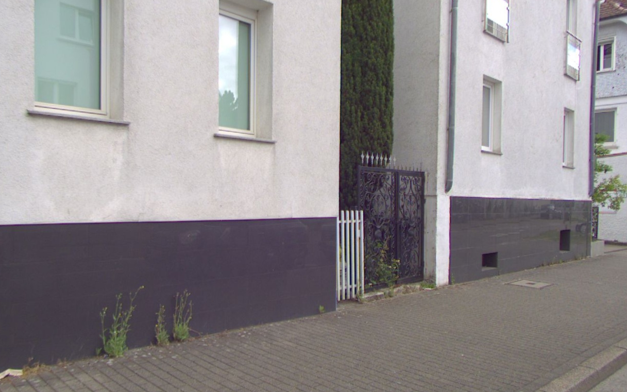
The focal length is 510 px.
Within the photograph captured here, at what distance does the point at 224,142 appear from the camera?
520cm

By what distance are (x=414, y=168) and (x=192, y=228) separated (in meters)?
4.90

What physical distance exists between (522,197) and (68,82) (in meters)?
9.69

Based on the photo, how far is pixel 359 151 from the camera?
795cm

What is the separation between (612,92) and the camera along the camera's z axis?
77.0 feet

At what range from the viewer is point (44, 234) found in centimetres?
380

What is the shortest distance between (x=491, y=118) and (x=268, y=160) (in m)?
6.51

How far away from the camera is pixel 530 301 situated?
778 centimetres

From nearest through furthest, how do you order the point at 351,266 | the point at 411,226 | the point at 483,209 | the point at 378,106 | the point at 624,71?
the point at 351,266, the point at 378,106, the point at 411,226, the point at 483,209, the point at 624,71

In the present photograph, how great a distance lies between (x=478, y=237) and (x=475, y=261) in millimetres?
421

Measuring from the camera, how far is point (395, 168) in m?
8.15

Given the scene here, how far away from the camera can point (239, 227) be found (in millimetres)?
5320

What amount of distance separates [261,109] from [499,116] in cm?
648

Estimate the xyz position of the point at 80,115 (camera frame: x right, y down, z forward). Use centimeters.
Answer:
(-191, -64, 400)

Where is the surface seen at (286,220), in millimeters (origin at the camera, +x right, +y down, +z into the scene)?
(-316, 272, 5878)

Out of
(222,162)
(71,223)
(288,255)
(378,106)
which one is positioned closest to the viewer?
(71,223)

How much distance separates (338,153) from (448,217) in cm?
237

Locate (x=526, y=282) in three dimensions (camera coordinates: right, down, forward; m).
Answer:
(3.76, 1.49, 9.67)

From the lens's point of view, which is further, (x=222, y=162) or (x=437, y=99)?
(x=437, y=99)

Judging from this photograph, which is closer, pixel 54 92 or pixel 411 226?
pixel 54 92

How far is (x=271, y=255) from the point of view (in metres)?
5.65

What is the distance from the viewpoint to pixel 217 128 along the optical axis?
5449mm

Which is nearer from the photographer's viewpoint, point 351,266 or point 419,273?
point 351,266
